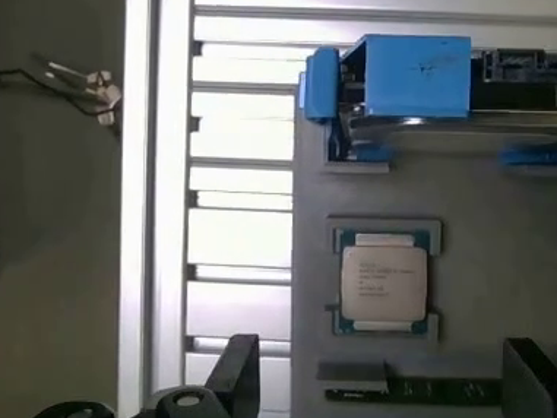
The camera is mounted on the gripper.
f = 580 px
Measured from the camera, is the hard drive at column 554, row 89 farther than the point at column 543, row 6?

Nope

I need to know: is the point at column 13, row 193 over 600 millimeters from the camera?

Yep

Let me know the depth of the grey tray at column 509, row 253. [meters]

0.287 meters

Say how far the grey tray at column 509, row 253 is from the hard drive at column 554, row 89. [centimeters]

16.5 centimeters

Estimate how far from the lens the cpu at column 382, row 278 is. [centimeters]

28.4 centimeters

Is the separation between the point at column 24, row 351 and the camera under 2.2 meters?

Yep

